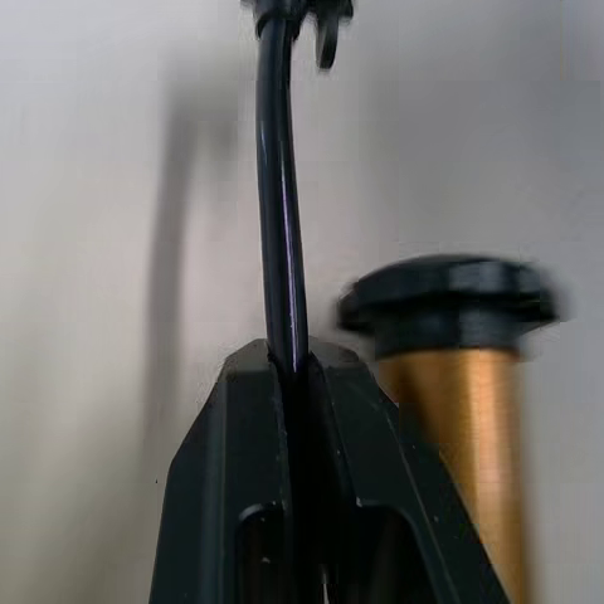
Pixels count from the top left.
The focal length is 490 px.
Tell me the width of the small black fitting at pixel 429,302 in the real world. (Unit: millimeters) Return JSON.
Answer:
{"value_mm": 19}
How far from the camera would you say the small black fitting at pixel 429,302 is? (Unit: millimeters) Return JSON.
Answer:
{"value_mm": 101}
From the image, estimate how long the small black fitting at pixel 429,302 really is. (Unit: millimeters) Return JSON.
Answer:
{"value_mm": 45}
